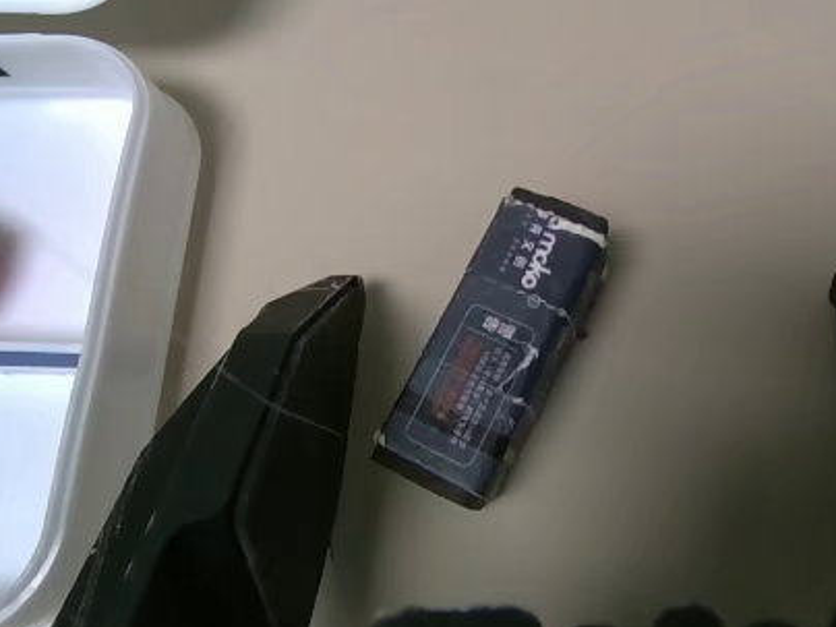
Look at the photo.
object width the small dark eraser at pixel (499,348) - 1.7 centimeters
the small dark eraser at pixel (499,348) longest visible dimension - 4.2 centimeters
